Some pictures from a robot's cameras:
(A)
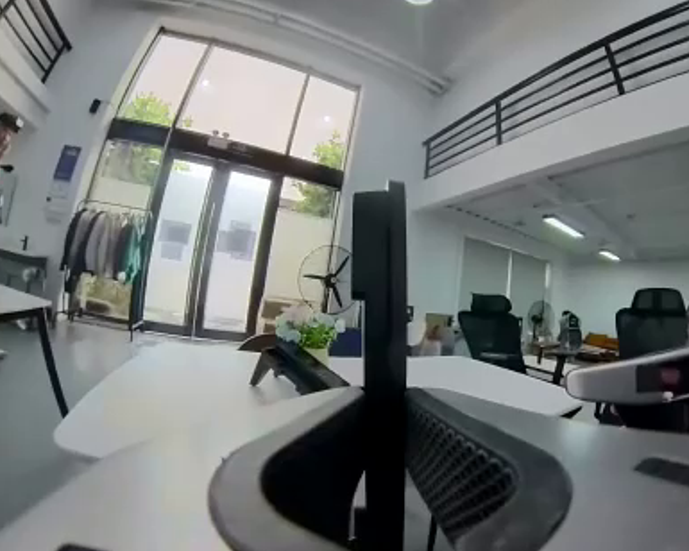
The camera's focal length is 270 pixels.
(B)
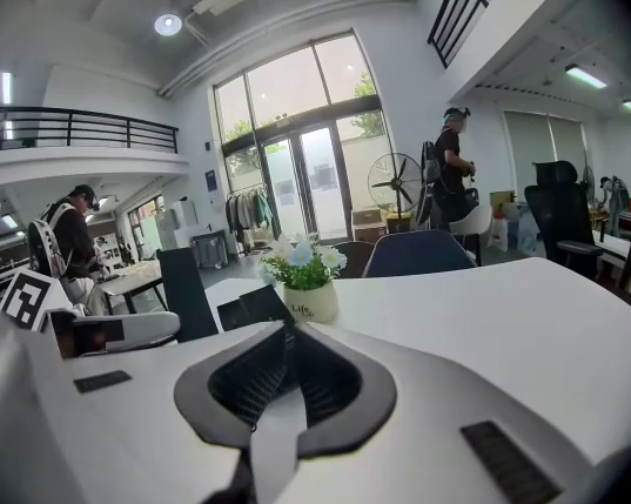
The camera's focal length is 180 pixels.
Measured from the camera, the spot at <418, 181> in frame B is 2.14 meters away.
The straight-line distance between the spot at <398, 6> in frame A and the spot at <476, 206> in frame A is 3.51 meters.
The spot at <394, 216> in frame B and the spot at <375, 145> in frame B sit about 1.37 meters from each other.
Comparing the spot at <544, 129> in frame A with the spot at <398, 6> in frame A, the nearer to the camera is the spot at <544, 129> in frame A.
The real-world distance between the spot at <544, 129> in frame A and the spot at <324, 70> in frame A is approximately 3.63 meters.
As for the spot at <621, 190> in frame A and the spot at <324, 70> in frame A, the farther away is the spot at <324, 70> in frame A.
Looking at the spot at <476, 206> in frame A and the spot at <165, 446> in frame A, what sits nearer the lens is the spot at <165, 446> in frame A.
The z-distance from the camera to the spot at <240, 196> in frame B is 3.22 meters.
